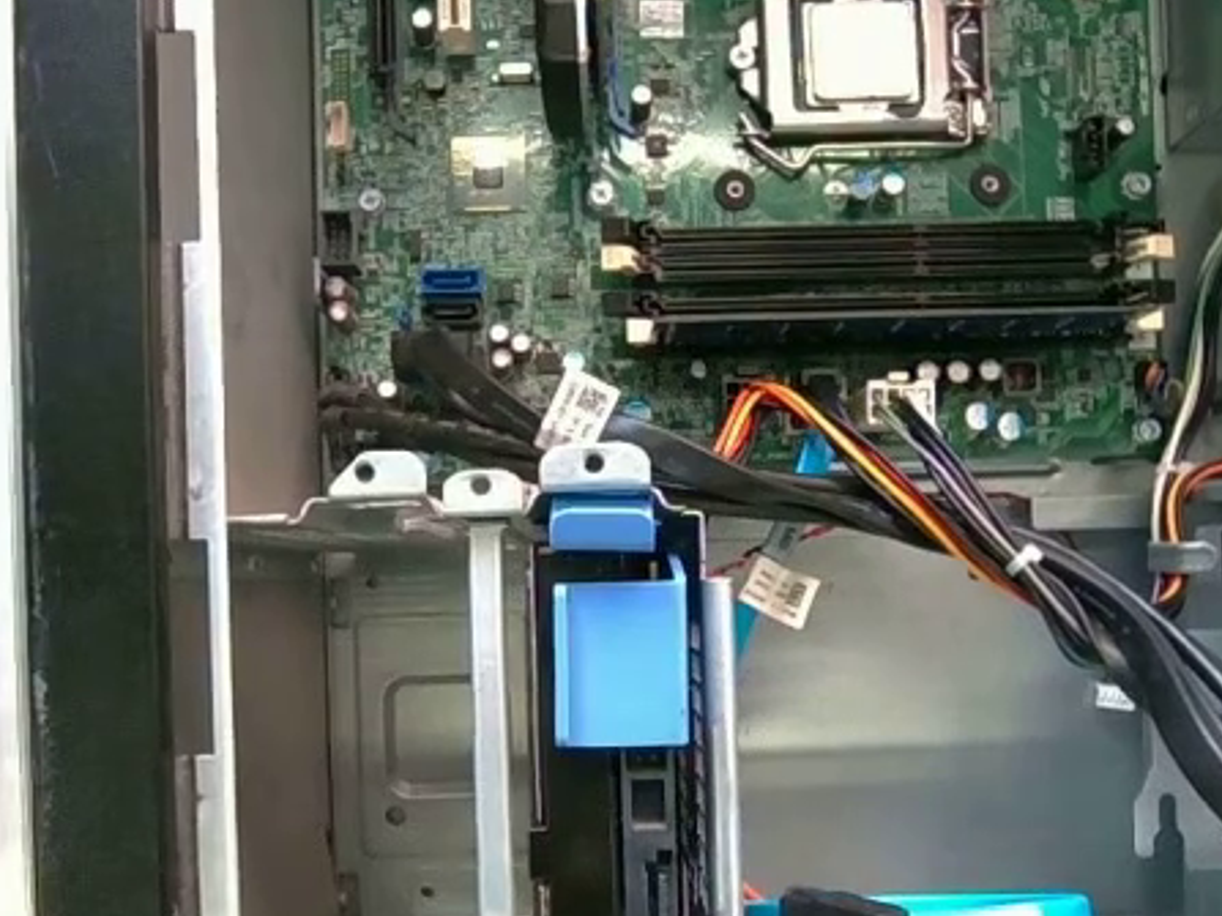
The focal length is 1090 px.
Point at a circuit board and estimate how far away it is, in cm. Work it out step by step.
Position in the image: (414, 143)
Edge pixels: (321, 183), (1155, 183)
Size in the image = 1155 - 321 = 834 px
True size ~ 24.2 cm
Distance from the camera = focal length * true size / size in the image = 1090 * 24.2 / 834 = 31.6 cm
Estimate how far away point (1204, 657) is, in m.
0.240
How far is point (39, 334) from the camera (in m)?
0.152
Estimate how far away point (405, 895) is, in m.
0.319
